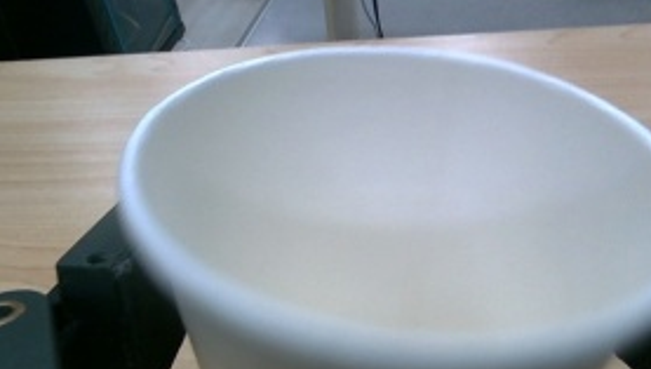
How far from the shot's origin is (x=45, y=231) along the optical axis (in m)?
0.211

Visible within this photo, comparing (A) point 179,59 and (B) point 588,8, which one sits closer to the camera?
(A) point 179,59

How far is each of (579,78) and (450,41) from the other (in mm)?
83

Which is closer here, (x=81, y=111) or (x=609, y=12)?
(x=81, y=111)

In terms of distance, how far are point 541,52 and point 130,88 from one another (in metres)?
0.242

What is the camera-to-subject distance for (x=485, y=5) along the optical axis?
6.751ft

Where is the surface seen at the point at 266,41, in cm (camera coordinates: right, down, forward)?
(-23.1, -56.7, 201.1)

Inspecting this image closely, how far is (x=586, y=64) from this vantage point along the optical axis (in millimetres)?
270

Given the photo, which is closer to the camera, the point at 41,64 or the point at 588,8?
the point at 41,64

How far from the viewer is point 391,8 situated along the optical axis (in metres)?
2.133

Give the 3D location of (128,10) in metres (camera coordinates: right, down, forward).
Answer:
(-0.611, -0.540, 1.587)

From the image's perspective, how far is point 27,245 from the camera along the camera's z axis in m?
0.206

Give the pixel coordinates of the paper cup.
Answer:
(412, 240)

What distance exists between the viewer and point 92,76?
0.325m

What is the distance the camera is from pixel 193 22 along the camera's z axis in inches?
89.10

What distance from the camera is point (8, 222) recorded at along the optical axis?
0.218 m

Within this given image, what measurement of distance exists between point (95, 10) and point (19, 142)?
125.2cm

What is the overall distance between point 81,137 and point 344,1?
1.266 metres
